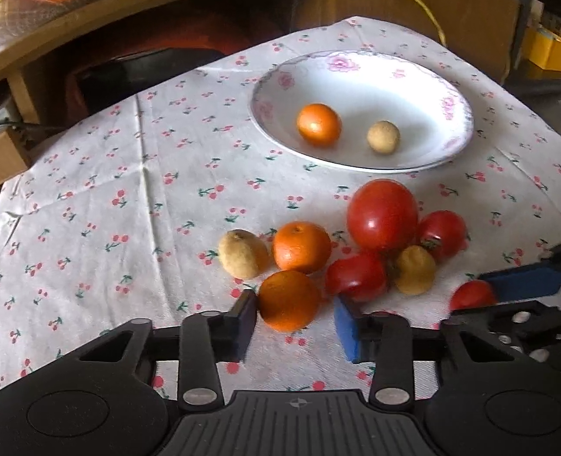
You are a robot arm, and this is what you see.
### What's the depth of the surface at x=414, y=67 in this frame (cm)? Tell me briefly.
Around 27.2 centimeters.

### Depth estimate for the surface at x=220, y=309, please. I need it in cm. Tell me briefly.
Somewhere near 17.7 centimeters.

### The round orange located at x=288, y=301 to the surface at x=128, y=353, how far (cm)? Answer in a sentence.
It's about 7.9 centimeters.

